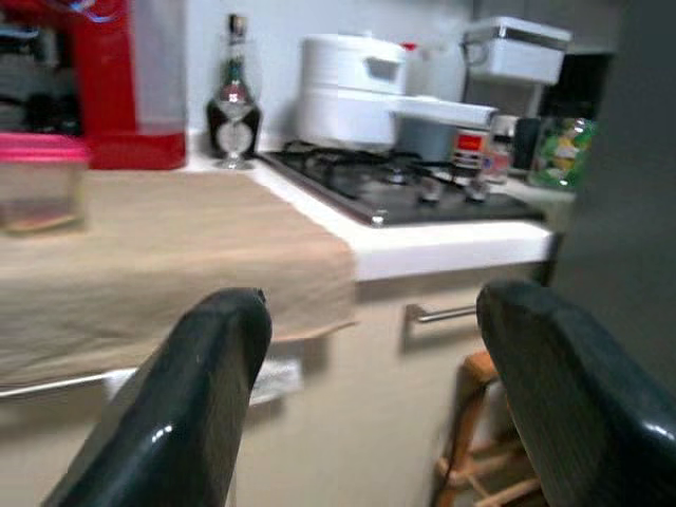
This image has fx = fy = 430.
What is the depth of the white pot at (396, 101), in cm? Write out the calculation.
True size ≈ 15.6 cm
Endpoints: (393, 144), (402, 48)
Size in the image = √((402 − 393)² + (144 − 48)²) = 96 px
Depth = focal length × true size / size in the image = 430 × 15.6 / 96 = 69.9 cm
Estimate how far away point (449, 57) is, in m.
0.85
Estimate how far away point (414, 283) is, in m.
0.46
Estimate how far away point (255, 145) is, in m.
0.80
